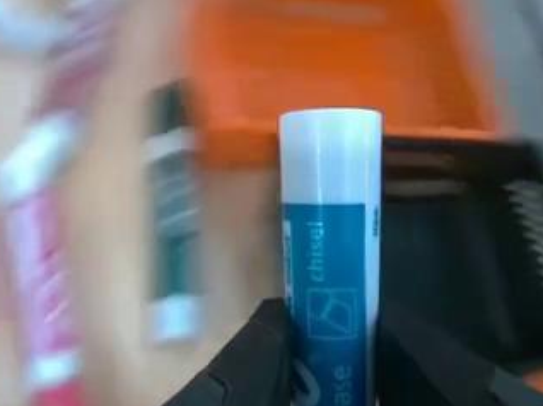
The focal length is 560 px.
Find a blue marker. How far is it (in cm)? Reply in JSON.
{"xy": [328, 275], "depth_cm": 8.8}
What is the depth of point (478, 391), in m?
0.068
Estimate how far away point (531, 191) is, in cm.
28.6
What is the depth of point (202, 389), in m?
0.070
